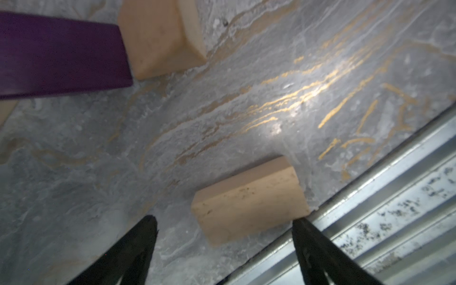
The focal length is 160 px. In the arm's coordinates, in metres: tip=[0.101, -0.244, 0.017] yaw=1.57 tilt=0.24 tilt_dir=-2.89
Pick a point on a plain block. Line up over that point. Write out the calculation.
Plain block: pixel (249, 200)
Going straight down, the gripper lands at: (224, 224)
Offset right in the image ~ 0.013 m
Offset up in the image ~ 0.019 m
Image right, in the arm's axes = (cos(yaw), sin(yaw)) = (cos(1.57), sin(1.57)) = (0.001, 1.000)
Image up, in the arm's axes = (-sin(yaw), cos(yaw)) = (-1.000, 0.001)
Move = offset right * image right + offset up * image up = 0.013 * (0.001, 1.000) + 0.019 * (-1.000, 0.001) = (-0.019, 0.013) m
Target = tip + move = (0.101, -0.244) + (-0.019, 0.013) = (0.082, -0.231) m
Length of the move = sqrt((-0.019)**2 + 0.013**2) = 0.023 m
Lined up before the move (within 0.02 m)? 0.023 >= 0.02, so no
